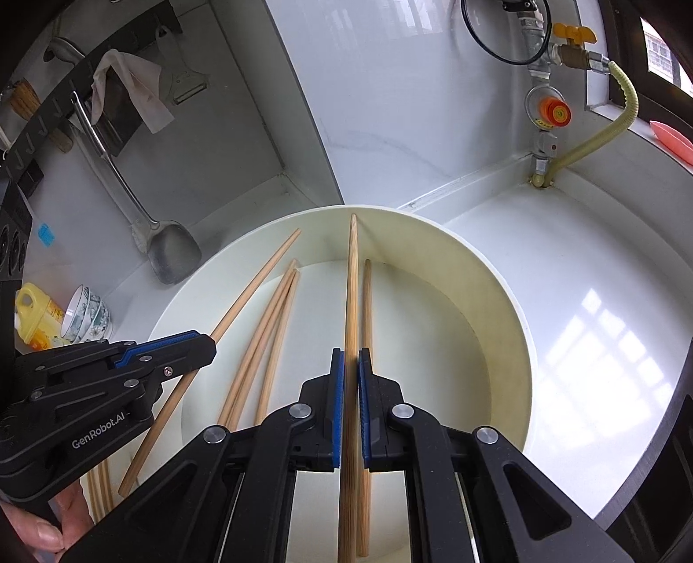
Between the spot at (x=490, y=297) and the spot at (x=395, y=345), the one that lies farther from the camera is the spot at (x=395, y=345).
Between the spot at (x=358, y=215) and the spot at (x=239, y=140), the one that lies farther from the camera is the spot at (x=239, y=140).
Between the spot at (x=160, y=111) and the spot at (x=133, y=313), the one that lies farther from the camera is the spot at (x=133, y=313).
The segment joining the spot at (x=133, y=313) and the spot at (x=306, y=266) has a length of 378 millimeters.
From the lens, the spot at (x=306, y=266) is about 270 millimeters away.
